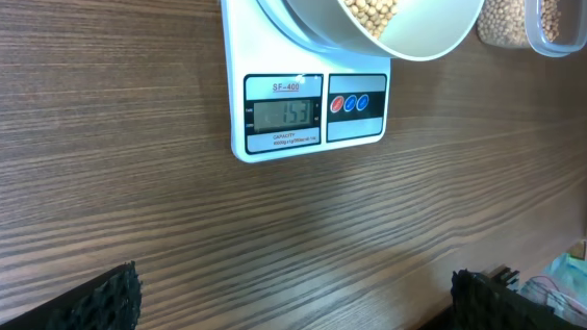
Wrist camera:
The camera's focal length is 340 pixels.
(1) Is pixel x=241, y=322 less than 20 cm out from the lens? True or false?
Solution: False.
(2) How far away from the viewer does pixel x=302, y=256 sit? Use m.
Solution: 0.296 m or so.
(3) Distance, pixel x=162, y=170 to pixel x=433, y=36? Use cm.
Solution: Approximately 20.1 cm.
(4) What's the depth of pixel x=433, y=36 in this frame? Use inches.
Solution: Its depth is about 8.8 in.
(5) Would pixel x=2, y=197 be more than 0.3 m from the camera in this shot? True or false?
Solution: False.
